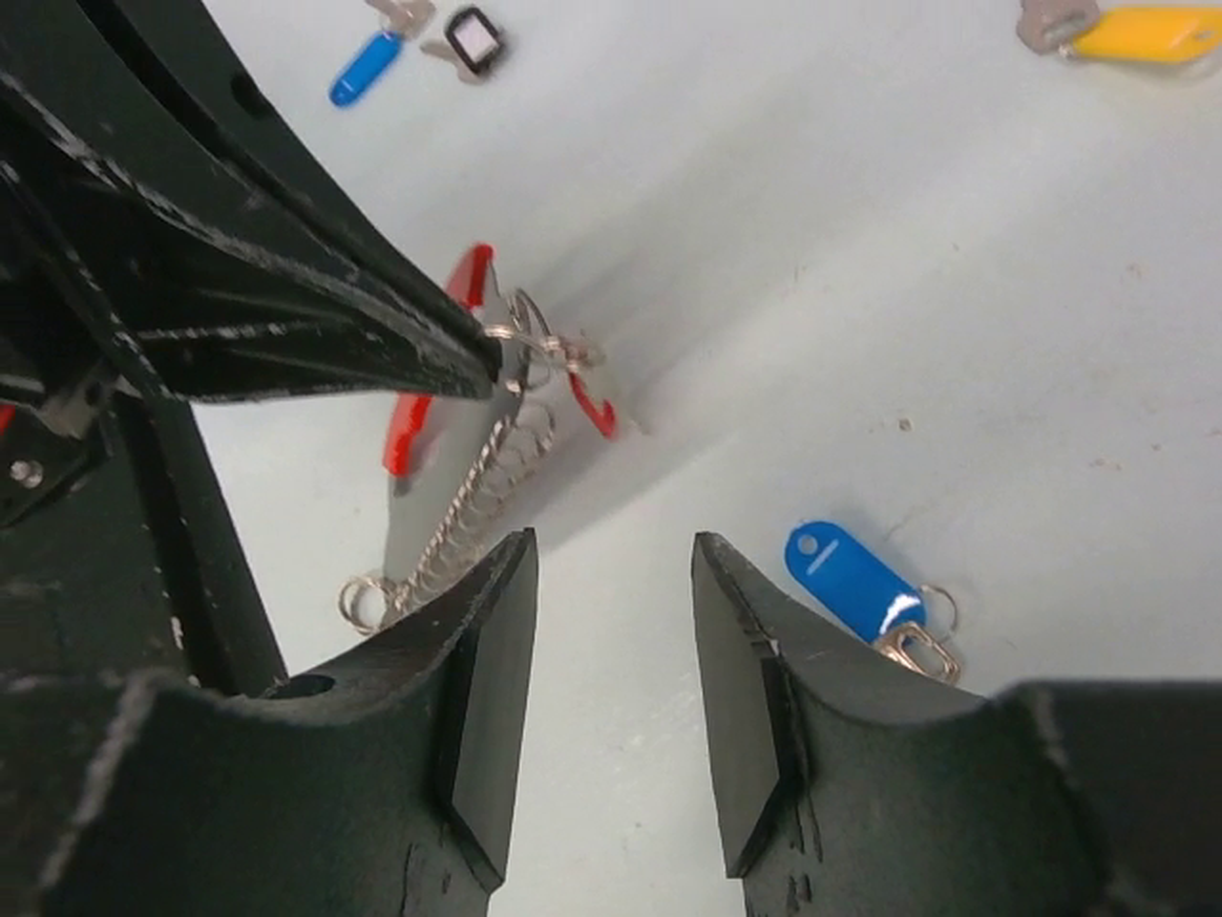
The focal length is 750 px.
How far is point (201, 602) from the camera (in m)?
0.332
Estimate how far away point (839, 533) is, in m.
0.236
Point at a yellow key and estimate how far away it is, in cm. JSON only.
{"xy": [1131, 33], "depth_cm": 24.7}
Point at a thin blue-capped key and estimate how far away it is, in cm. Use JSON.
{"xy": [829, 562], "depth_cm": 23.5}
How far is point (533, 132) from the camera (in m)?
0.338
